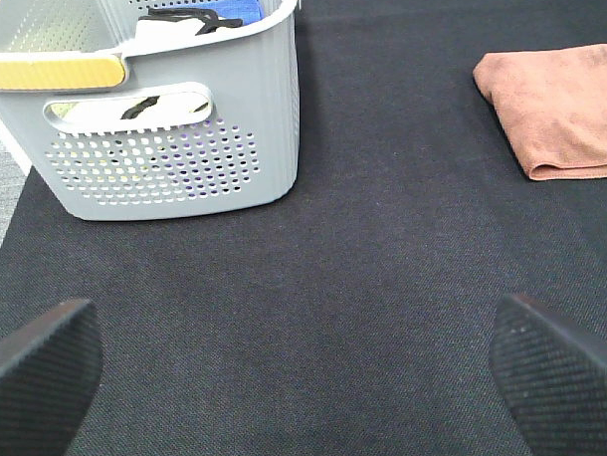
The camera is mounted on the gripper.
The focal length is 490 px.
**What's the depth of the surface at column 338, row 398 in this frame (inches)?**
13.9 inches

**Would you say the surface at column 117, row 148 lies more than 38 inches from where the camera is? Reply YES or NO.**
NO

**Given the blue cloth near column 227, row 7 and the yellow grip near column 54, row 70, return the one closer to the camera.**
the yellow grip

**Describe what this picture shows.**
A grey perforated basket holding fabric items and a folded orange-pink cloth sit on a dark surface, with two grey gripper fingers at the lower edges.

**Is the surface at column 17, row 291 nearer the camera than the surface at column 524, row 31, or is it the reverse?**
the surface at column 17, row 291

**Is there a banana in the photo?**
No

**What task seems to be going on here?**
Folding or sorting laundry

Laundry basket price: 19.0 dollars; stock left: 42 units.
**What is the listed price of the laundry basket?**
19.0 dollars

